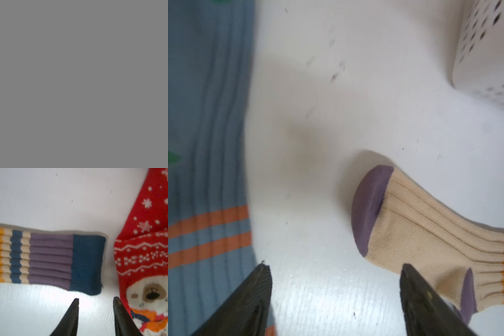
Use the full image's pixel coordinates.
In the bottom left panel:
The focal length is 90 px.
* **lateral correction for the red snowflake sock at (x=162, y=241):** Right.
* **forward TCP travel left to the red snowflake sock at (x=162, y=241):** 1.9 in.
